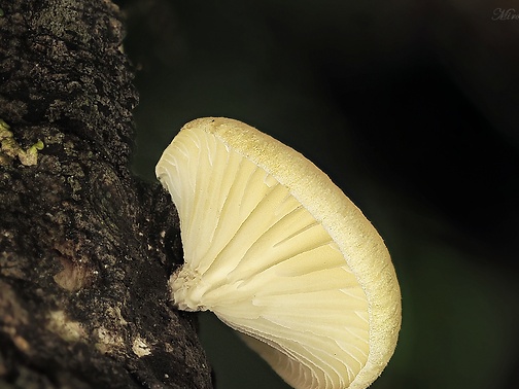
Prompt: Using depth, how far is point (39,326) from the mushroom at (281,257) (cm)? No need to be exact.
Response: 2

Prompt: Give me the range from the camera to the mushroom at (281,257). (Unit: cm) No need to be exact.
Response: 7

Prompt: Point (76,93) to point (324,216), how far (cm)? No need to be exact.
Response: 2

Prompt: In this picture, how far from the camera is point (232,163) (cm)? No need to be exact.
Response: 7

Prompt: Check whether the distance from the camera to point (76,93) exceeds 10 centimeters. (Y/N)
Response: N

